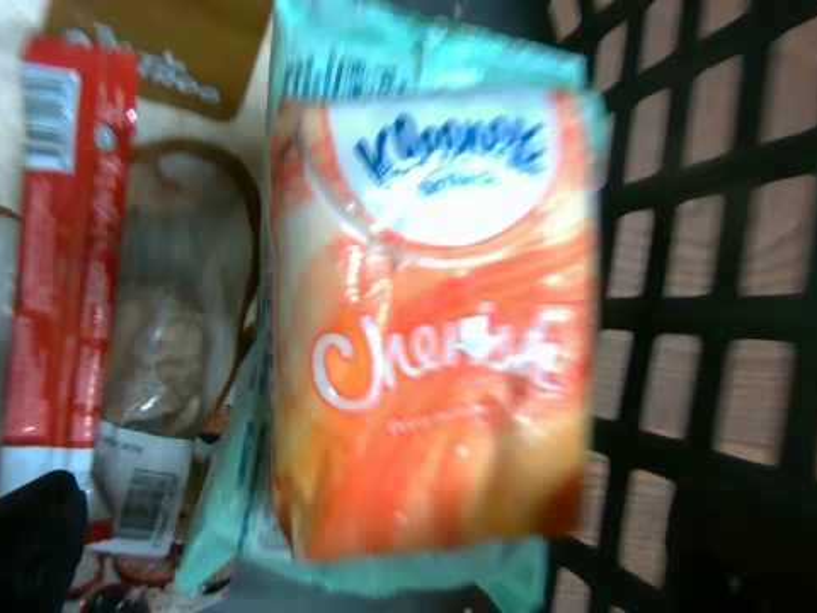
Q1. In the gripper frame, what is the left/right and up/down move toward the teal pack at pixel (356, 50) (inches)?
A1. left 0.1 in, up 2.8 in

